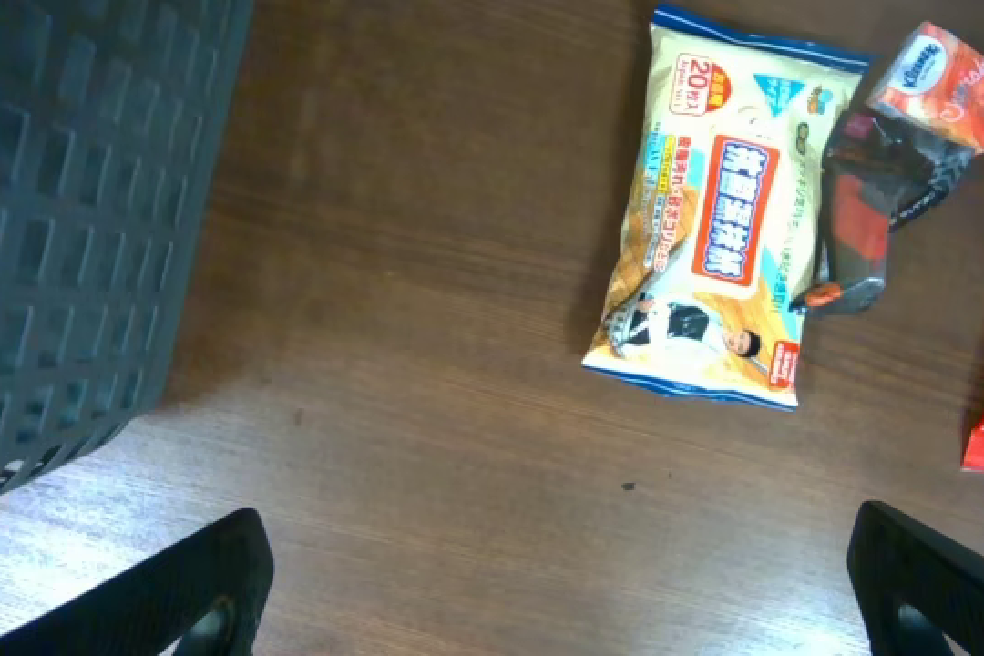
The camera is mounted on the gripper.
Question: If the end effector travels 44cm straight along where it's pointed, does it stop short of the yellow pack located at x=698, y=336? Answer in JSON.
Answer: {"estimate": false}

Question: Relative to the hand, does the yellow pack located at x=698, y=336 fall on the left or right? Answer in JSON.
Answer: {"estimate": "right"}

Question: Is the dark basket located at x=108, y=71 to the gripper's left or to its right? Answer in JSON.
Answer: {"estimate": "left"}

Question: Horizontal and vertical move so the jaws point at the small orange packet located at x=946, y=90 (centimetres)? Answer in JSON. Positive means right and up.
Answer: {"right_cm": 23.4, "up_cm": 4.6}

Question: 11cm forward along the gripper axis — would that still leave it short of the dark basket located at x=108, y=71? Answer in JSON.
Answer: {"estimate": true}

